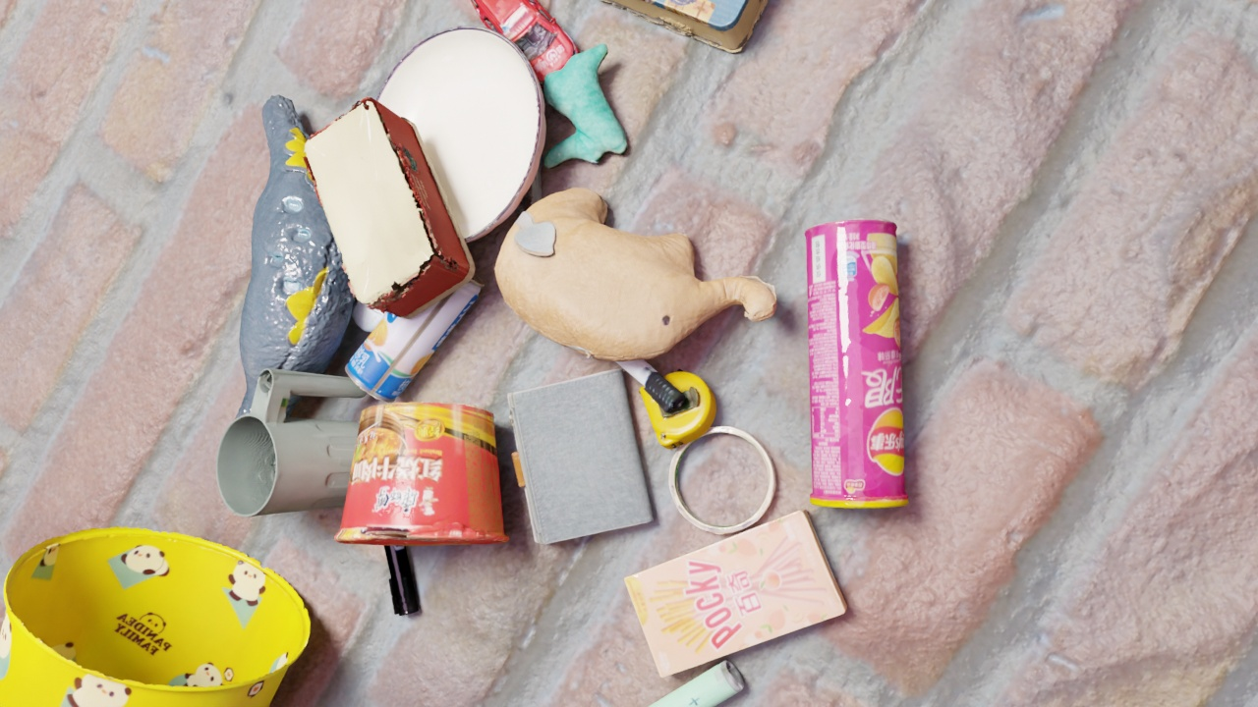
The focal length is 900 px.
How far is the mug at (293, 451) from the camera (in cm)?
77.1
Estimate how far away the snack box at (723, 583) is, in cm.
71.3
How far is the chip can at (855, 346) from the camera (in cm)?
67.9
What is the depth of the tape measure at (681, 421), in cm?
72.7
